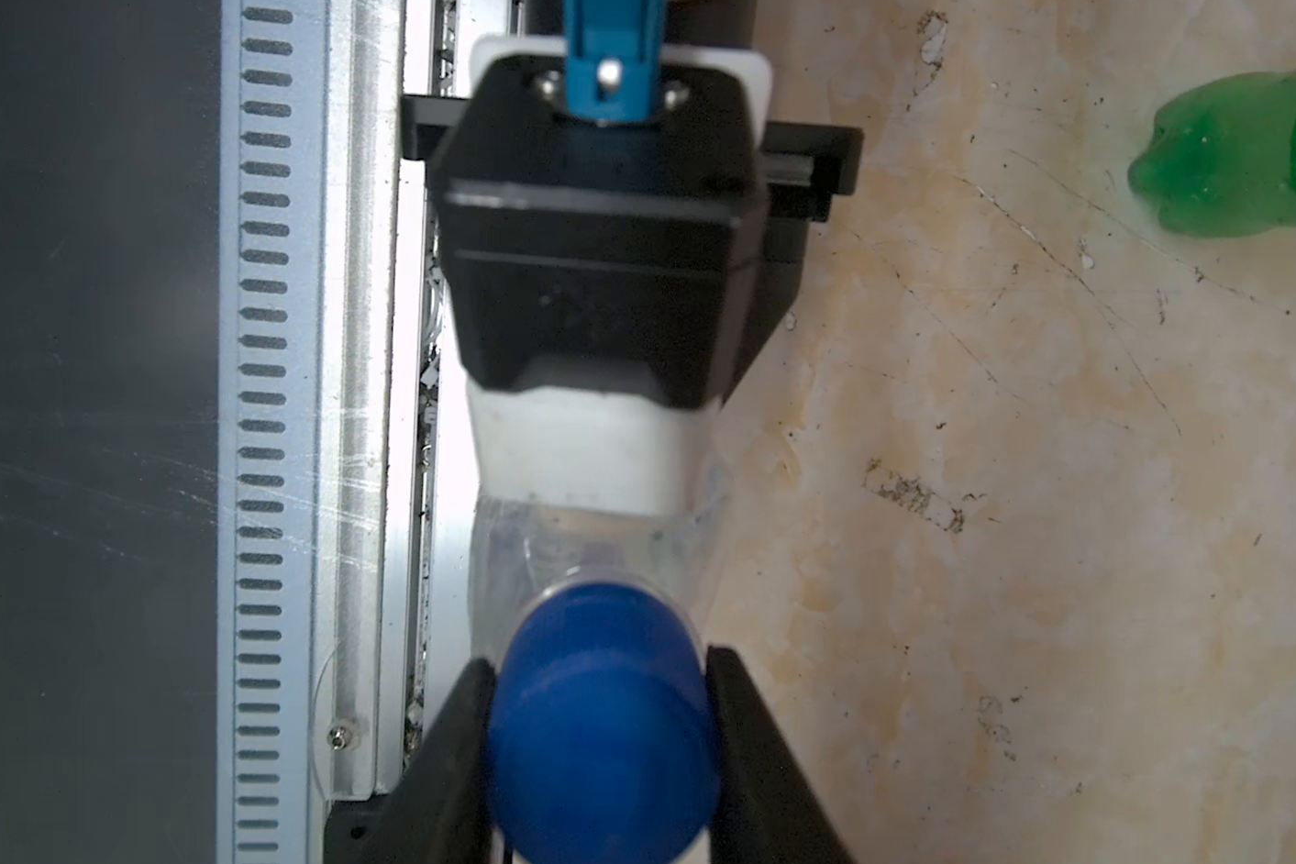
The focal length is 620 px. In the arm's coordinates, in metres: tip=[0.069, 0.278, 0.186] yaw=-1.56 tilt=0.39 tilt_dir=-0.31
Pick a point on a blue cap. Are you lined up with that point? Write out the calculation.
Blue cap: at (602, 748)
Where the gripper would land: (606, 698)
Offset right in the picture ≈ -0.004 m
Offset up in the picture ≈ 0.007 m (measured in the arm's xy plane; from this camera angle, the point appears below the landing spot)
Picture right, in the arm's axes = (cos(yaw), sin(yaw)) = (cos(-1.56), sin(-1.56)) = (0.011, -1.000)
Picture up, in the arm's axes = (-sin(yaw), cos(yaw)) = (1.000, 0.011)
Move = offset right × picture right + offset up × picture up = -0.004 × (0.011, -1.000) + 0.007 × (1.000, 0.011) = (0.007, 0.004) m
New position = tip + move = (0.069, 0.278) + (0.007, 0.004) = (0.076, 0.282) m
Length of the move = √(0.007² + 0.004²) = 0.008 m
Lined up (within 0.02 m)? 0.008 < 0.02, so yes
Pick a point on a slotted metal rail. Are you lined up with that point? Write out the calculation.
Slotted metal rail: at (269, 377)
Where the gripper would land: (606, 698)
Offset right in the picture ≈ -0.120 m
Offset up in the picture ≈ 0.021 m
Picture right, in the arm's axes = (cos(yaw), sin(yaw)) = (cos(-1.56), sin(-1.56)) = (0.011, -1.000)
Picture up, in the arm's axes = (-sin(yaw), cos(yaw)) = (1.000, 0.011)
Move = offset right × picture right + offset up × picture up = -0.120 × (0.011, -1.000) + 0.021 × (1.000, 0.011) = (0.020, 0.120) m
New position = tip + move = (0.069, 0.278) + (0.020, 0.120) = (0.089, 0.398) m
Length of the move = √(0.020² + 0.120²) = 0.122 m
Lined up (within 0.02 m)? 0.122 ≥ 0.02, so no
